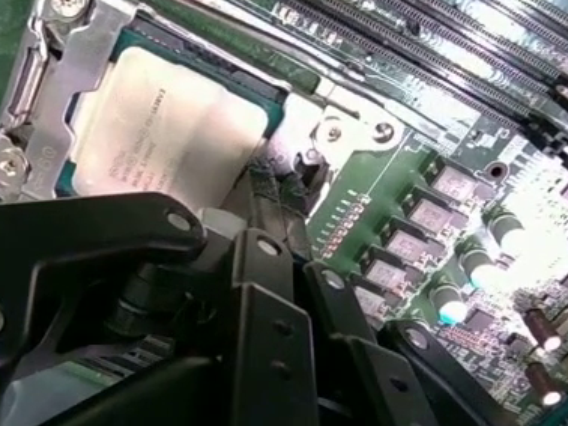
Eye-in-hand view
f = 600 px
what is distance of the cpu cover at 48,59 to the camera around 5.4 inches
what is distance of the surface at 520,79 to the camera around 5.8 inches
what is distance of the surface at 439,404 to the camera around 4.3 inches
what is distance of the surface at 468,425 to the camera around 4.1 inches
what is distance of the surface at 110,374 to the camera around 7.7 inches
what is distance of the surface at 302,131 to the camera around 5.8 inches
